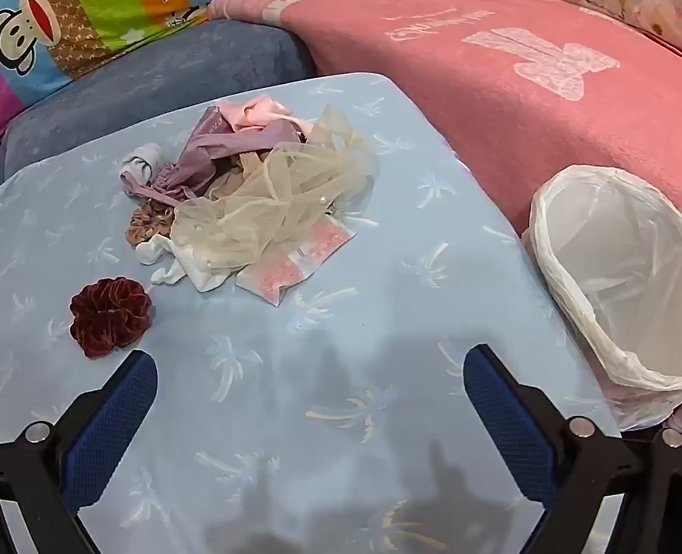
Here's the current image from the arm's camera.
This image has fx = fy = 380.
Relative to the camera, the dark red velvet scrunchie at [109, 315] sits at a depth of 26.1 centimeters.
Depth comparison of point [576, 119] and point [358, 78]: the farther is point [358, 78].
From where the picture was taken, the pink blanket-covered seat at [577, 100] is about 37.1 centimeters away.
